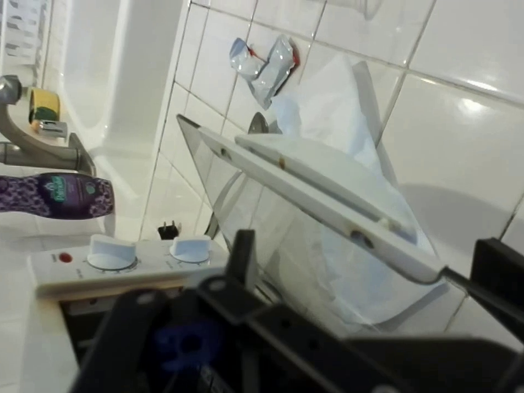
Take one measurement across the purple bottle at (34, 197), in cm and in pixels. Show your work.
Physical span ≈ 7.3 cm
Edge pixels: (34, 175), (34, 214)
Apparent span = 214 − 175 = 39 px
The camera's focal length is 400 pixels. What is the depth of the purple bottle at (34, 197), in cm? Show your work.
Distance = focal length × physical span ÷ apparent span = 400 × 7.3 ÷ 39 = 74.9 cm
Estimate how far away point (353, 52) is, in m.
0.334
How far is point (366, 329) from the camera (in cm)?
31.7
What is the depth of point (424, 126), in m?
0.283
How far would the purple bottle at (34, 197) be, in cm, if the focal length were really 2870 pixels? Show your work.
Distance = focal length × physical span ÷ apparent span = 2870 × 7.3 ÷ 39 = 537.2 cm
